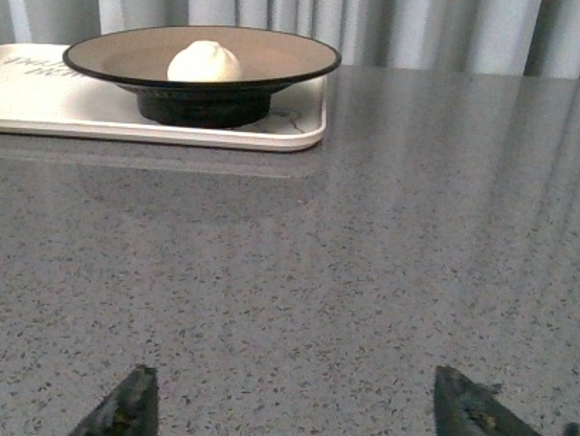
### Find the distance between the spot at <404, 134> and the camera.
Its depth is about 46.9 cm.

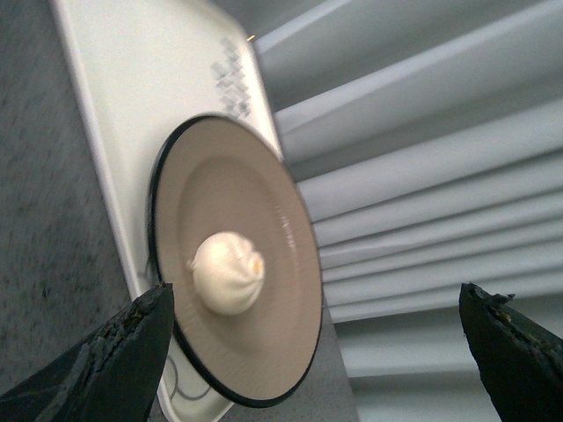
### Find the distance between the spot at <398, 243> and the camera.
Its depth is about 43.5 cm.

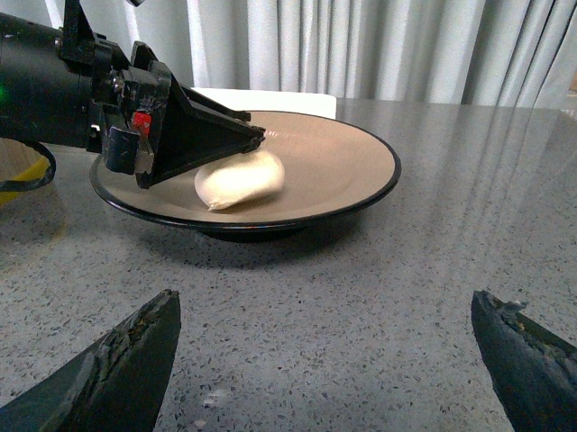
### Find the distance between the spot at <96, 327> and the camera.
Its depth is about 18.5 cm.

